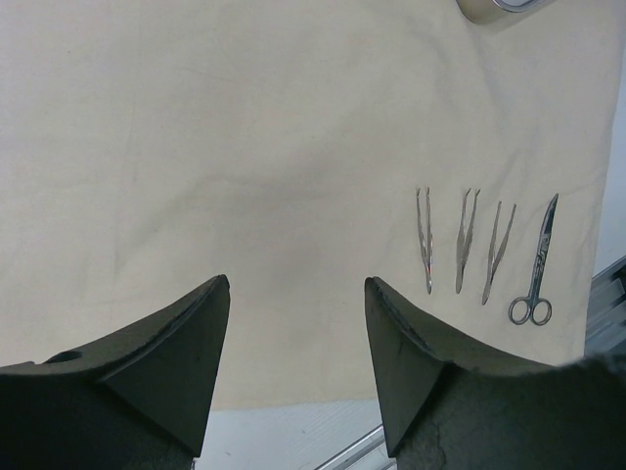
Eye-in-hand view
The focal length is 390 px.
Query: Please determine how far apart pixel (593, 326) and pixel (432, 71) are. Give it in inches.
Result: Around 13 inches.
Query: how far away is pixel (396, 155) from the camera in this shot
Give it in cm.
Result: It's roughly 34 centimeters from the lens.
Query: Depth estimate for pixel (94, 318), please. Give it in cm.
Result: I'd estimate 31 centimeters.
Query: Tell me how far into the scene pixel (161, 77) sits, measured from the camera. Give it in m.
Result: 0.30 meters, roughly.
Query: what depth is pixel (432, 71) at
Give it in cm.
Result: Pixel (432, 71) sits about 34 centimeters away.
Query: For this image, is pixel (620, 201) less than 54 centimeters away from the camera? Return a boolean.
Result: true
